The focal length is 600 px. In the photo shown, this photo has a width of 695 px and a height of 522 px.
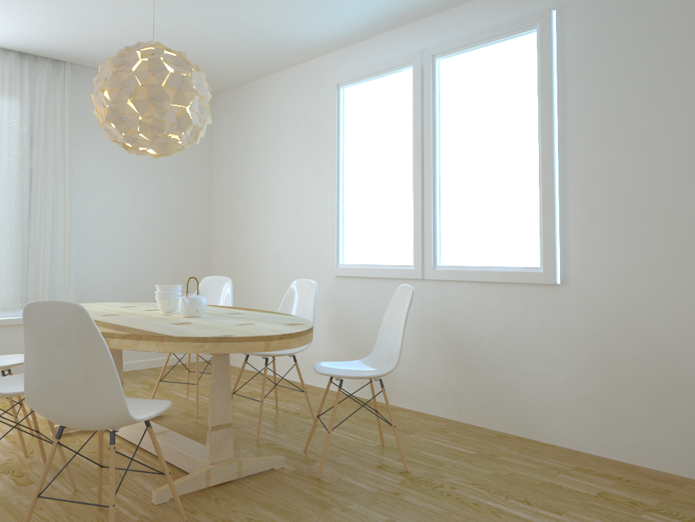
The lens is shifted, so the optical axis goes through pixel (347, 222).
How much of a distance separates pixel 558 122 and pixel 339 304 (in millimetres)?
2169

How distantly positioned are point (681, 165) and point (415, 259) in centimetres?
172

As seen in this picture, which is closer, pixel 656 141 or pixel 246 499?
pixel 246 499

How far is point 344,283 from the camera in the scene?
4667 millimetres

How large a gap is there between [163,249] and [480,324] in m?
3.31

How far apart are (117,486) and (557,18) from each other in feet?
11.0

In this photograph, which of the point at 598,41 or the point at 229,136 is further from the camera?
the point at 229,136

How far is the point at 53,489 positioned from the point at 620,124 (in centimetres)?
329

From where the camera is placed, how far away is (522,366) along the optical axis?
3.53 metres

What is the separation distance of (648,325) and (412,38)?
2437mm

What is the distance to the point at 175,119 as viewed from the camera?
3129 millimetres

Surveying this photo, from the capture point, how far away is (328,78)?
16.1ft

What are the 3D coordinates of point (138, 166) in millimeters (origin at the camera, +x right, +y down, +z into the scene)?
(-1963, -526, 5632)

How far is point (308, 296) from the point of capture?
391cm

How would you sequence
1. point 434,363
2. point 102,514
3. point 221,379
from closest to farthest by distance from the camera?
point 102,514
point 221,379
point 434,363

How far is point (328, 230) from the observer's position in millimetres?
4825

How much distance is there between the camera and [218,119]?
6128 millimetres

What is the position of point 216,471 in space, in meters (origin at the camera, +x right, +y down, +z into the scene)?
(-0.60, 1.13, 2.73)

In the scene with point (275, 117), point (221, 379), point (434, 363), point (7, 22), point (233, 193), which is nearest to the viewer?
point (221, 379)

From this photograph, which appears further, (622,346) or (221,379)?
(622,346)

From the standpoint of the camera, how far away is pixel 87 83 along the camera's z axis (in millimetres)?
5340

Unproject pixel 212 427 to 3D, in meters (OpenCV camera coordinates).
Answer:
(-0.62, 0.94, 2.77)

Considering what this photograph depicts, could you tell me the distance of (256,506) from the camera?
2522 millimetres
